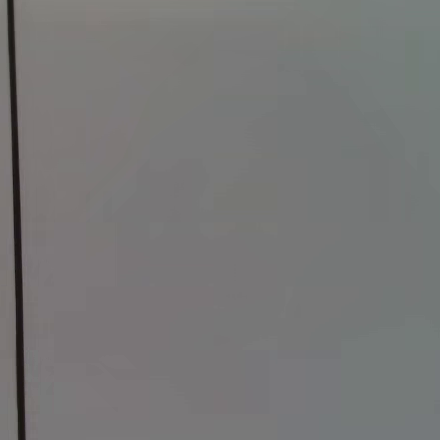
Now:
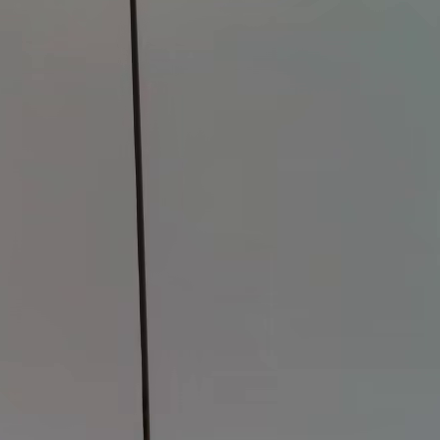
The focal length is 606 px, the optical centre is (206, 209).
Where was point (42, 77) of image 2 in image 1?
out of view
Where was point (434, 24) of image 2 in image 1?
[317, 142]
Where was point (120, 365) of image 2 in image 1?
out of view
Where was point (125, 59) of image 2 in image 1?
[4, 177]
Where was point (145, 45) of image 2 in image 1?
[26, 163]
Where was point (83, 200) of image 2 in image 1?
out of view
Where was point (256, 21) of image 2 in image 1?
[143, 139]
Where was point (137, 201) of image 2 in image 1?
[15, 325]
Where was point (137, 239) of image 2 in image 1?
[14, 368]
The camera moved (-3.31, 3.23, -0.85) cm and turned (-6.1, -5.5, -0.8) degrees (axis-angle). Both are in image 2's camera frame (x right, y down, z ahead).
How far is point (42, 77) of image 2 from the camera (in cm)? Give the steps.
Same point in image 1: out of view, so can't triangulate
Estimated depth ≈ 36.3 cm
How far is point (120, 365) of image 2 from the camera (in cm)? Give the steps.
Same point in image 1: out of view, so can't triangulate
Estimated depth ≈ 37.3 cm
